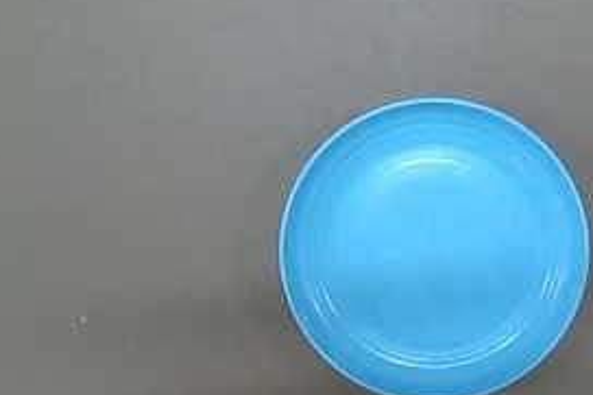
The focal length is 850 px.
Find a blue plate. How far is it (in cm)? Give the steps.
Position in the image: (434, 221)
Edge pixels: (280, 250), (587, 250)
Apparent span = 587 − 280 = 307 px
True span ≈ 19.7 cm
Distance from the camera = focal length × true span ÷ apparent span = 850 × 19.7 ÷ 307 = 54.5 cm
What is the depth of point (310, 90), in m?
0.554
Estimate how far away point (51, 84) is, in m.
0.553
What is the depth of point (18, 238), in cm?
56.4
